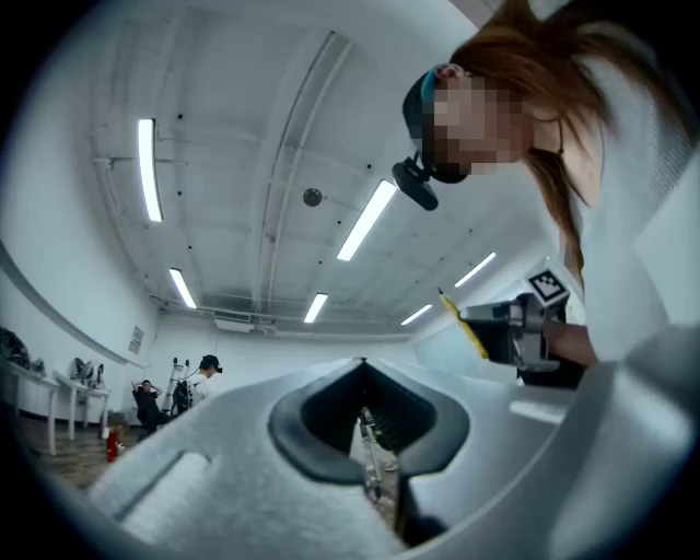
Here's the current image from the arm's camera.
**Check whether the distance from the camera to the point at (x=458, y=209) exceeds 5 m. Return a boolean.**
false

**Check whether the distance from the camera to the point at (x=376, y=264) exceeds 7 m. Return a boolean.**
false

**Check whether the distance from the camera to the point at (x=263, y=341) exceeds 2 m. Return a boolean.**
true

**Check whether the distance from the camera to the point at (x=246, y=143) exceeds 0.67 m. Return a boolean.**
true

**Check whether the distance from the camera to the point at (x=331, y=184) exceeds 5 m. Return a boolean.**
false

**Check whether the distance from the camera to the point at (x=424, y=324) exceeds 7.5 m. Return a boolean.**
false

**I'd like the distance from the camera to the point at (x=503, y=336).**
0.21 m

**Checking: how far is the point at (x=246, y=143) from the point at (x=376, y=264)?**
3.09 m

